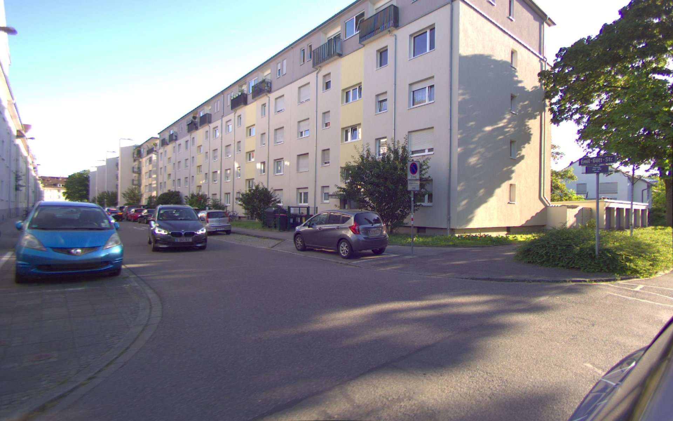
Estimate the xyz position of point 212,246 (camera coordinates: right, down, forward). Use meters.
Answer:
(-4.82, 1.54, 14.07)

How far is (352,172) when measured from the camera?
17062 millimetres

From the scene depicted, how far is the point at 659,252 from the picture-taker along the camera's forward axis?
9877 millimetres

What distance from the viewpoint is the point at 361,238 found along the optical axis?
10.7 metres

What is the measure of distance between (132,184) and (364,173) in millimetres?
77525

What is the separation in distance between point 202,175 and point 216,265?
41.7 meters

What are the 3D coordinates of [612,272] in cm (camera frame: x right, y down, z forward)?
(709, 160, 879)

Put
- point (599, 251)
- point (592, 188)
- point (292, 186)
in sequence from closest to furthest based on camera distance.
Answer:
point (599, 251)
point (292, 186)
point (592, 188)

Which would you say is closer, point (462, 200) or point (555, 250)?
point (555, 250)

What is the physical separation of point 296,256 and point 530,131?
19.7 m

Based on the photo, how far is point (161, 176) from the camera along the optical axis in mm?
64743

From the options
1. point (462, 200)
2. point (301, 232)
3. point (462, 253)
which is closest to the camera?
point (462, 253)

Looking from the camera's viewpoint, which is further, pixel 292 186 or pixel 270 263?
pixel 292 186

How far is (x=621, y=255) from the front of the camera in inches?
351

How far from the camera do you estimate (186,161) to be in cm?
5389

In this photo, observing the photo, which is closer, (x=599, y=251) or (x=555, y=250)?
(x=599, y=251)

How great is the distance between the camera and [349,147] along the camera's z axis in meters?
24.2

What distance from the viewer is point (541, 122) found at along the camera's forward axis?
80.0ft

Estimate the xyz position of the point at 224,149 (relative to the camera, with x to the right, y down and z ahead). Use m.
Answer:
(-12.82, -6.54, 41.58)

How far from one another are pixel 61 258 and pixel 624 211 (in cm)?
3945

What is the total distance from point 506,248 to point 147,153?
78.0 metres

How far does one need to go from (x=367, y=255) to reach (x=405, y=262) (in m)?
1.63

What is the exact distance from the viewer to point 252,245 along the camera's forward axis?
1521 cm
